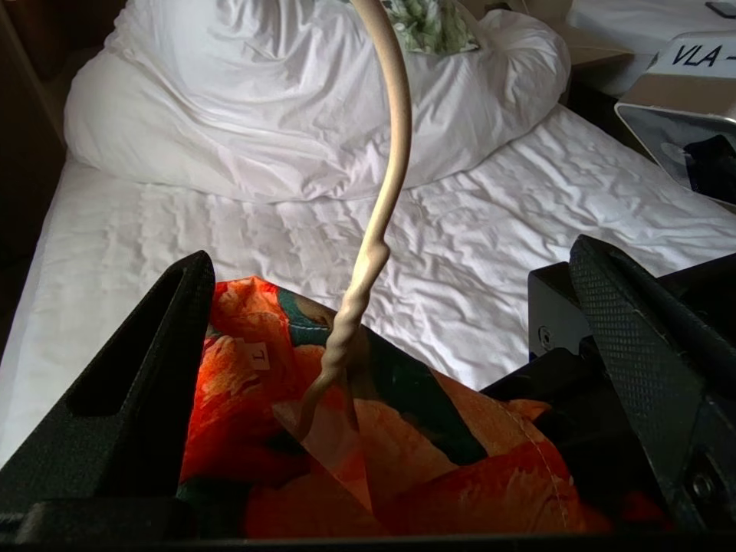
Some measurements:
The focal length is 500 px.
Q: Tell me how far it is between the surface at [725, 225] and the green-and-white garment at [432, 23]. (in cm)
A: ~57.9 centimetres
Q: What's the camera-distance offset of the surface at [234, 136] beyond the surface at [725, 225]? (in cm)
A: ~13.4 centimetres
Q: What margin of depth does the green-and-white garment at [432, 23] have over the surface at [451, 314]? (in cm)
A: ~18.3 centimetres
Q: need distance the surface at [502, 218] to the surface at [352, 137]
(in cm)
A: ~29.7 centimetres
